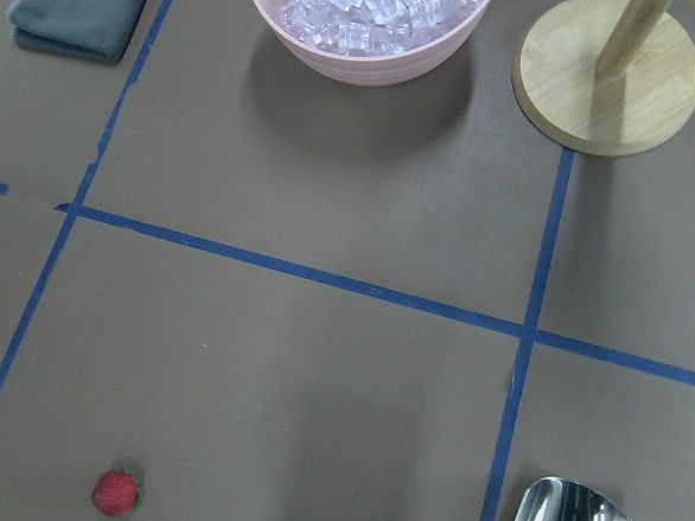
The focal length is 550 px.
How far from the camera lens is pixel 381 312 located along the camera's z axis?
438 millimetres

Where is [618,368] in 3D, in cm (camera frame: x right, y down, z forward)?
(20.1, 8.0, 41.0)

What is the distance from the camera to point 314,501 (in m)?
0.408

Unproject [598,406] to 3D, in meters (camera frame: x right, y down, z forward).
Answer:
(0.183, 0.107, 0.405)

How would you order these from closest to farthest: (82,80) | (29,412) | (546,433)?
(546,433) < (29,412) < (82,80)

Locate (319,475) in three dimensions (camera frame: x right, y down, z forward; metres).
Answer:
(-0.021, 0.160, 0.412)

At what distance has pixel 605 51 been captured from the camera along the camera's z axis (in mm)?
441

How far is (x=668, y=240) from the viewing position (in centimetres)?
43.0

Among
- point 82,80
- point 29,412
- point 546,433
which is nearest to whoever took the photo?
point 546,433

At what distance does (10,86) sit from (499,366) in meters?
0.524

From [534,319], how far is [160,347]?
0.298 meters

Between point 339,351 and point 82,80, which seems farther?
point 82,80

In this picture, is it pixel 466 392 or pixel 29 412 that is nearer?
pixel 466 392

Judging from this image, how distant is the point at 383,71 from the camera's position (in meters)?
0.412

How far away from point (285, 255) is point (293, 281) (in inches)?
0.93

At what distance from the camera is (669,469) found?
1.279 ft

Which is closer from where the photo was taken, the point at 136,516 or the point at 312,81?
the point at 136,516

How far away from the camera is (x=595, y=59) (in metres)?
0.460

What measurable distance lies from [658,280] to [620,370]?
77mm

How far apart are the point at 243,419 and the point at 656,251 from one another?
1.137ft

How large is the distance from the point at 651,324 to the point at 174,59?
0.473 m

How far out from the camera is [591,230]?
43.8 cm

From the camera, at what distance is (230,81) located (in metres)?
0.506
